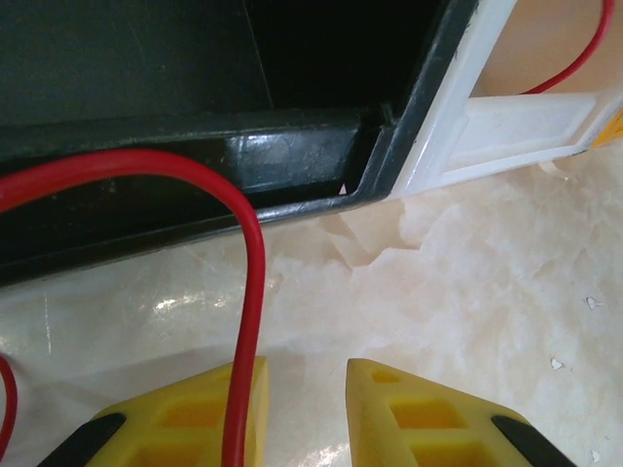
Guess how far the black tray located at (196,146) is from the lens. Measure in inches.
about 2.6 inches
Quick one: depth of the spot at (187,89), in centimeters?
about 10.9 centimeters
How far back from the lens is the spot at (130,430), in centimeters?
about 6.0 centimeters
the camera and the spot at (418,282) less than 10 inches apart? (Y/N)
Y
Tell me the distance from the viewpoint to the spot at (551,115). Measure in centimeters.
about 13.2 centimeters
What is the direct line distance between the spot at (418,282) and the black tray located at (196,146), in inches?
about 4.2 inches
